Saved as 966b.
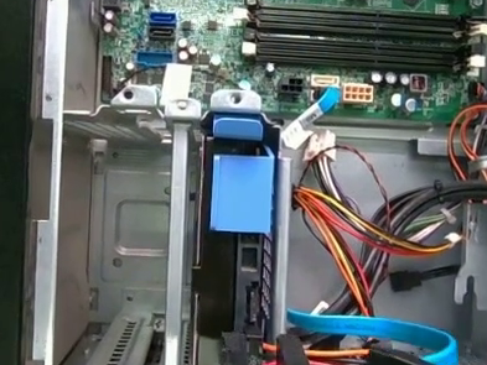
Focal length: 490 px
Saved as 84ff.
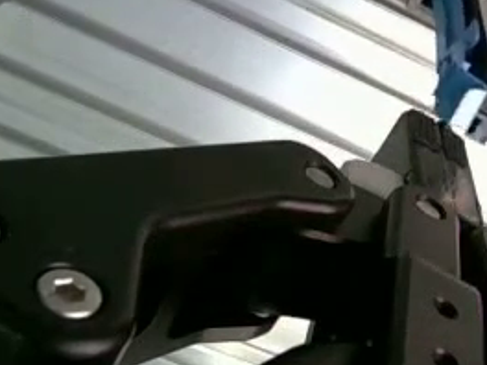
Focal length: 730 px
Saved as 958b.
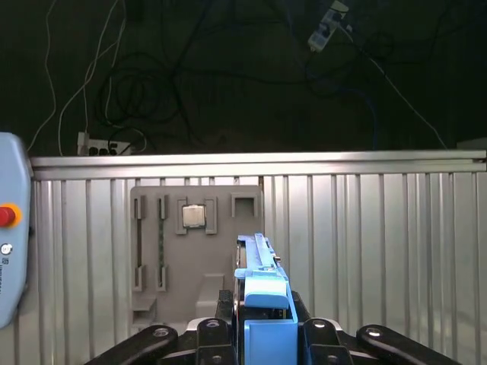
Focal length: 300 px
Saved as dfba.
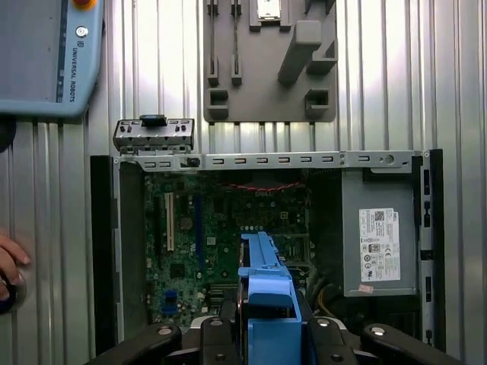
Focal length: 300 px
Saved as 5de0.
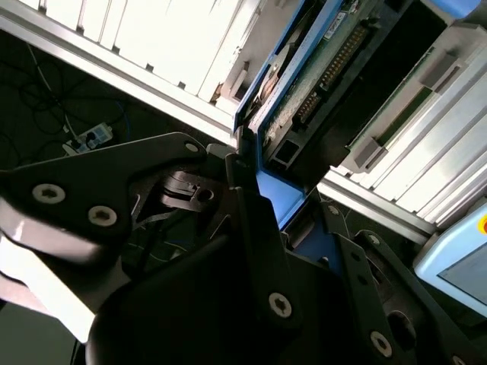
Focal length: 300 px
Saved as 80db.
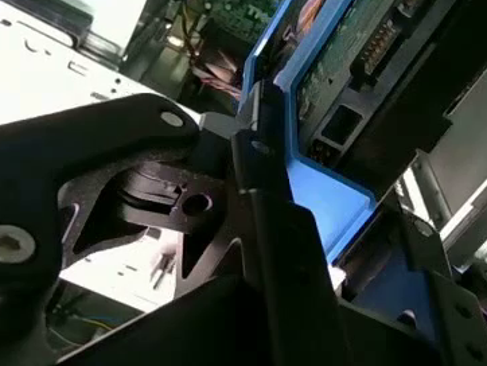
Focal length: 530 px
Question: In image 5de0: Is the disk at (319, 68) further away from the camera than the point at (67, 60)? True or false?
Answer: false

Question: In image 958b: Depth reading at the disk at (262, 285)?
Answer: The disk at (262, 285) lies at roughly 13.3 centimeters from the camera.

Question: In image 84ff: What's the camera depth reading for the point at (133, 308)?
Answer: The point at (133, 308) sits 7.8 centimeters from the camera.

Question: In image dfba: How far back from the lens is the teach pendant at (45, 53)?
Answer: The teach pendant at (45, 53) appears at a camera distance of 44.0 centimeters.

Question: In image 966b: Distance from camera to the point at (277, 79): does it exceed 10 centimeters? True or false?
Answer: true

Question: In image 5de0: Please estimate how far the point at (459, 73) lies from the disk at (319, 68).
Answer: A string stretched from the point at (459, 73) to the disk at (319, 68) would measure 26.5 centimeters.

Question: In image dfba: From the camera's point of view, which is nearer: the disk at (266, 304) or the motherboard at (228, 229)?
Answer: Of the disk at (266, 304) and the motherboard at (228, 229), the camera is closer to the disk.

